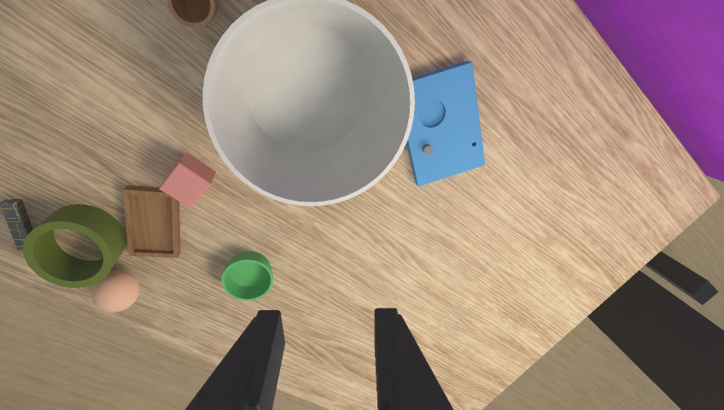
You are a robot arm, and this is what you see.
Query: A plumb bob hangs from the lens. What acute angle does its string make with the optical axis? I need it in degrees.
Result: 27 degrees
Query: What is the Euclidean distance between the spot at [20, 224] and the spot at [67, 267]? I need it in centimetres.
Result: 7.5 cm
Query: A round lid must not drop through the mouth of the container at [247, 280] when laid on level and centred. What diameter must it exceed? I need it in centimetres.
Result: 6.5 cm
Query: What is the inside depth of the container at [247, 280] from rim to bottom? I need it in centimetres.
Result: 2.5 cm
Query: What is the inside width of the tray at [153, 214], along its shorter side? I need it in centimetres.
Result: 5.0 cm
